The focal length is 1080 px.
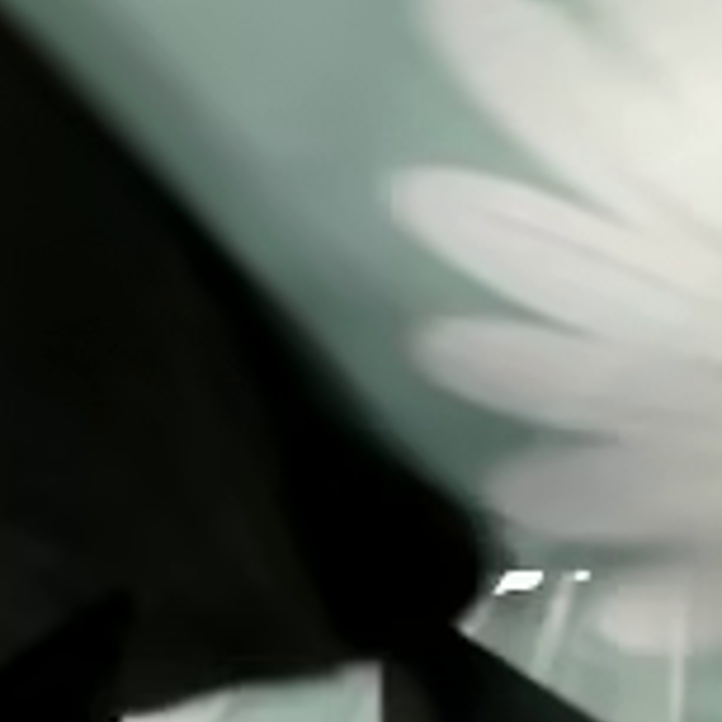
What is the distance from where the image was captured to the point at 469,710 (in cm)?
14.6

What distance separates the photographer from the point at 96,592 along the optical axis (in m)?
0.208

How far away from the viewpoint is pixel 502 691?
150 mm

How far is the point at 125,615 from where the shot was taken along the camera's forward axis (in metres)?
0.181

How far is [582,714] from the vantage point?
0.145 metres

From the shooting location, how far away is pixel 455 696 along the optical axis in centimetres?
15.2
